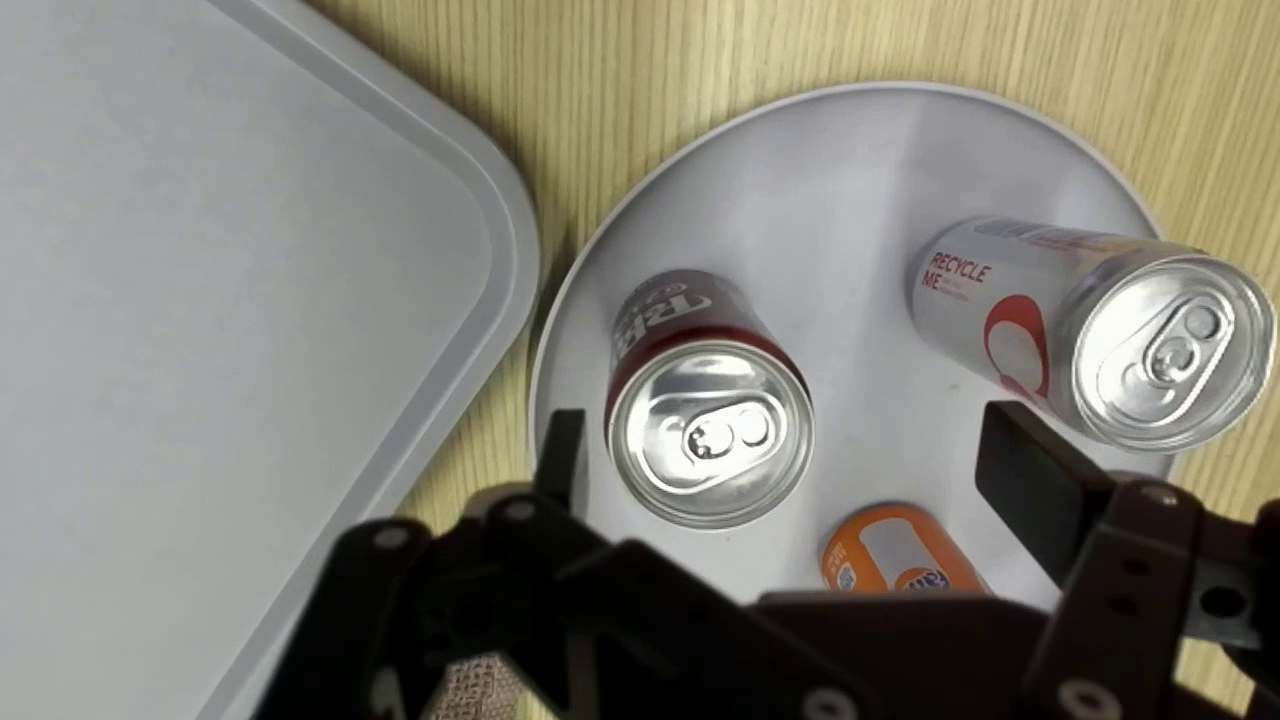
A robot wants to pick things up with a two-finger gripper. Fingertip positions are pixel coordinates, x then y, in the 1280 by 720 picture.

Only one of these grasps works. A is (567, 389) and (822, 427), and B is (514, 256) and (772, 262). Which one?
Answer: A

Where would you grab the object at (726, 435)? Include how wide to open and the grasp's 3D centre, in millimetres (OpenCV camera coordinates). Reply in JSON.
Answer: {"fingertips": [[577, 438], [822, 353]], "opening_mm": 78, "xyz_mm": [16, 13, 220]}

